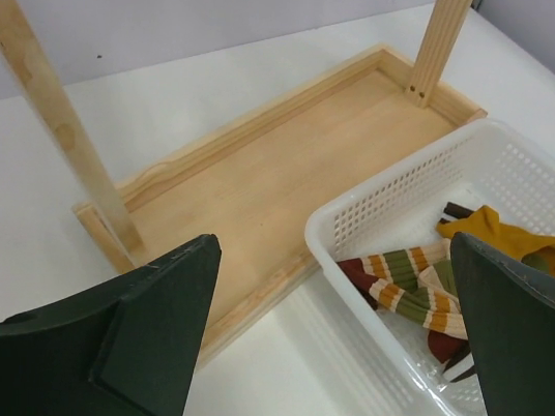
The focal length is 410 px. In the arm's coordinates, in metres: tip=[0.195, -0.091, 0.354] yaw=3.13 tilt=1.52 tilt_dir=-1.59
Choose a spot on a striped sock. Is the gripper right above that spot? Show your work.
Striped sock: at (408, 279)
Where the gripper would land: (299, 408)
Offset right in the picture ≈ 0.128 m
Offset up in the picture ≈ 0.147 m
Picture right, in the arm's axes = (cos(yaw), sin(yaw)) = (cos(3.13), sin(3.13)) = (-1.000, 0.012)
Picture up, in the arm's axes = (-sin(yaw), cos(yaw)) = (-0.012, -1.000)
Move = offset right × picture right + offset up × picture up = 0.128 × (-1.000, 0.012) + 0.147 × (-0.012, -1.000) = (-0.130, -0.145) m
Target = tip + move = (0.195, -0.091) + (-0.130, -0.145) = (0.065, -0.236) m
Distance to move = √((-0.130)² + (-0.145)²) = 0.195 m
Lined up (within 0.02 m)? 0.195 ≥ 0.02, so no
